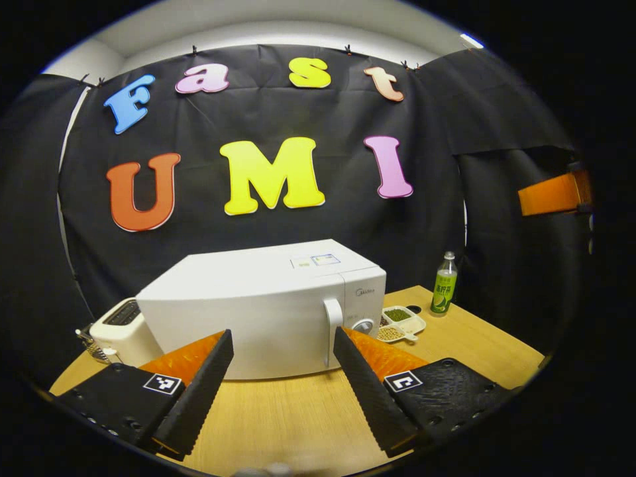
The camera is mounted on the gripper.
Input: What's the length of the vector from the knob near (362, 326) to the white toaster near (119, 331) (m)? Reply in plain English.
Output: The 3D distance between the knob near (362, 326) and the white toaster near (119, 331) comes to 0.431m.
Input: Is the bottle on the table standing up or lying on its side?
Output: The bottle is standing upright.
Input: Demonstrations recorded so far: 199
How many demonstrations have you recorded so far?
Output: I have recorded 199 demonstrations so far.
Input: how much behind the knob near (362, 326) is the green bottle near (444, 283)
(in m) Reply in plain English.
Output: The green bottle near (444, 283) is more remote from the camera than the knob near (362, 326) by 0.152m.
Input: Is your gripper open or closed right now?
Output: It is open.
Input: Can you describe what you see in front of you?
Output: A white microwave sits on a wooden table with a toaster, a divided dish of food and a green bottle around it, in front of a black curtain with colorful letters.
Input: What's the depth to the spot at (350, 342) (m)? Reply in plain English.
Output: From where the picture was taken, the spot at (350, 342) is about 0.117m away.
